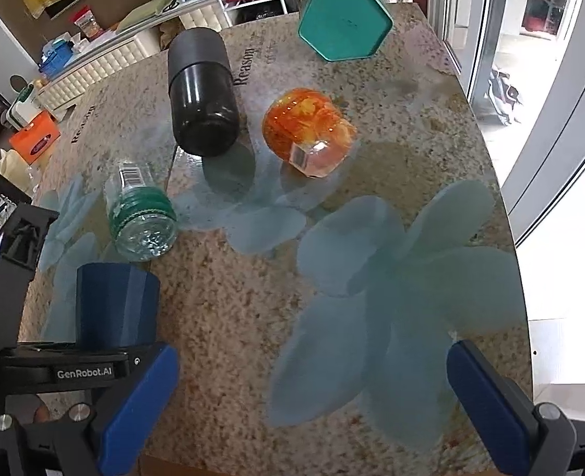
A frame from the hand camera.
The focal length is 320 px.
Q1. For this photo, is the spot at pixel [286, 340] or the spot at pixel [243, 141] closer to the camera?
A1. Going with the spot at pixel [286, 340].

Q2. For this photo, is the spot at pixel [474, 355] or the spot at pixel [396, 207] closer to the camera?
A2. Going with the spot at pixel [474, 355].

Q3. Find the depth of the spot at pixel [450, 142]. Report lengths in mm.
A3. Approximately 267 mm.

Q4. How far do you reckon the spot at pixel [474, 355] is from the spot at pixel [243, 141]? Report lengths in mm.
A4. roughly 295 mm

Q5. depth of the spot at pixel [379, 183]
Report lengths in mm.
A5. Approximately 267 mm.

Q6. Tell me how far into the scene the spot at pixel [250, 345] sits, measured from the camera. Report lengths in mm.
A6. About 237 mm.

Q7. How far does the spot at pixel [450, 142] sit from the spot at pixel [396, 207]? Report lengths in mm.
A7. Around 92 mm.

